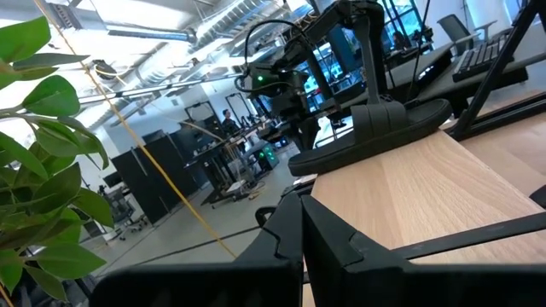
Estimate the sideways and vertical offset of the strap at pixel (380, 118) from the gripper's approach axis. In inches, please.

6.4 in to the right, then 1.7 in down

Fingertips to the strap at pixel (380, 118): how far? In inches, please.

roughly 15.6 in

